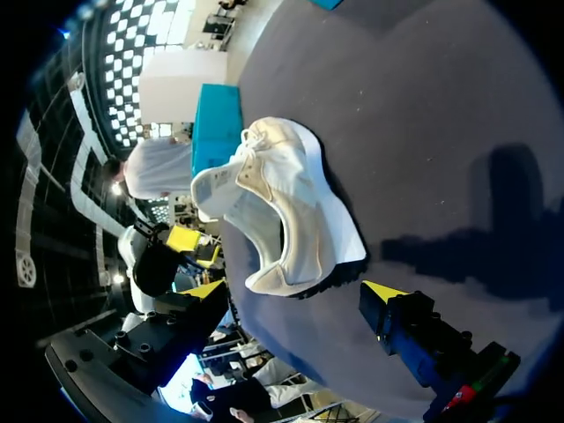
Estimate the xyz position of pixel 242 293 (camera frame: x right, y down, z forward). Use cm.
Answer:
(-20.4, 30.6, 66.9)

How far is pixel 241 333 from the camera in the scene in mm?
4041

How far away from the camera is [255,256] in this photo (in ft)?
1.599

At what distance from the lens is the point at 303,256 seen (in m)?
0.170

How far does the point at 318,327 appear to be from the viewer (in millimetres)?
274

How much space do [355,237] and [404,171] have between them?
0.290ft

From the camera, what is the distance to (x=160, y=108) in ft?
12.946

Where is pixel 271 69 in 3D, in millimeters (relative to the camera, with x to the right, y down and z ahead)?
(-52, -342, 328)

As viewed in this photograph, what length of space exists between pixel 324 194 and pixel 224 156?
42.5 cm

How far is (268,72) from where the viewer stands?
34.3 centimetres

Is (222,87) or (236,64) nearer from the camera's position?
(222,87)

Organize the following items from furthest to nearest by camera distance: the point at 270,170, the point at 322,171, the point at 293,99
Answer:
the point at 293,99 → the point at 322,171 → the point at 270,170

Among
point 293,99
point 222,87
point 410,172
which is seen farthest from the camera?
point 222,87

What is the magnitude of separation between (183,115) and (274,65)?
6.341m

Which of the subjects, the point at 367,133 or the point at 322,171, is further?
the point at 322,171

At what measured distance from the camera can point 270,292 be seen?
0.547 feet

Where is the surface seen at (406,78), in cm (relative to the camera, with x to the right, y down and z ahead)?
(10.9, -13.3, 11.7)

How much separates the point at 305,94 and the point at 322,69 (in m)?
0.053

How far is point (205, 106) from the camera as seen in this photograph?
455 mm

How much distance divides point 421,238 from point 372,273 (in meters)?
0.071

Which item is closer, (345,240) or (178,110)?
(345,240)

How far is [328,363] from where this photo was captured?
0.840 feet

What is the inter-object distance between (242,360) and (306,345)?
3375 millimetres
